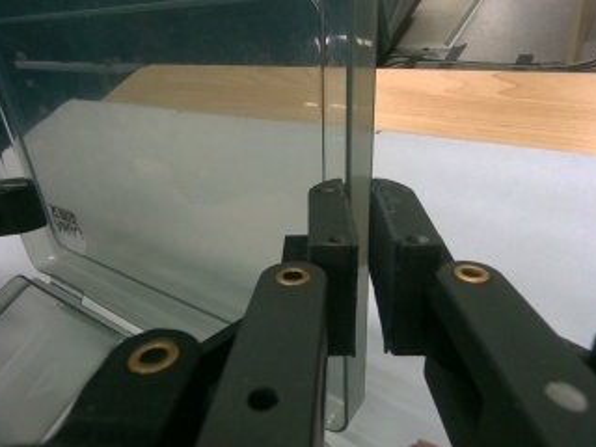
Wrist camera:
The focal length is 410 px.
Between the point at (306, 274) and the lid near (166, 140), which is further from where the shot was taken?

the lid near (166, 140)

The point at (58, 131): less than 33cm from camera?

yes

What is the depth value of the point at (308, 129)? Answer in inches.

approx. 4.4in

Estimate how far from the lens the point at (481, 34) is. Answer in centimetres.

approx. 155.0cm

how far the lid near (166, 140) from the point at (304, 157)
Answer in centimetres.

approx. 7.1cm

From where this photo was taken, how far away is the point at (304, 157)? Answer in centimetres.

approx. 11.6cm

